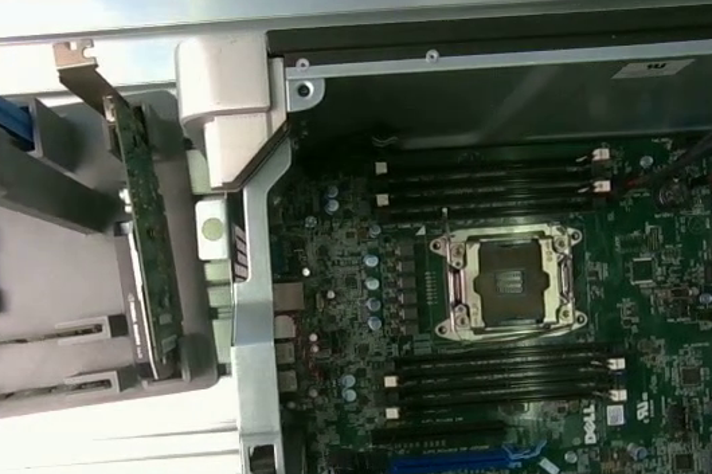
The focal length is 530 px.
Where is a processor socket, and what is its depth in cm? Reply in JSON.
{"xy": [508, 273], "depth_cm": 35.1}
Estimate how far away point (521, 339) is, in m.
0.353
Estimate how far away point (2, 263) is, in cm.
35.9
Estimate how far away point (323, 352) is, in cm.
35.2
